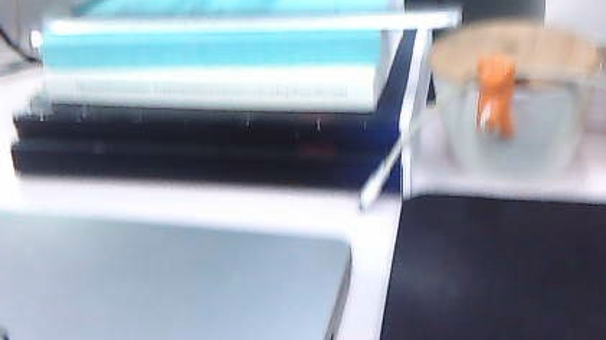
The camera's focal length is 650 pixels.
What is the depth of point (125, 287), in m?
0.343
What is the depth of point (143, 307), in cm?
32.8
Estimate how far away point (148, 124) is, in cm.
46.0
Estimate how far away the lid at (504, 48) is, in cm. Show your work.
Physical size ≈ 9.9 cm
Edges: (431, 53), (591, 44)
Apparent size = √((591 - 431)² + (53 - 44)²) = 160 px
Depth = focal length × physical size / apparent size = 650 × 9.9 / 160 = 40.2 cm
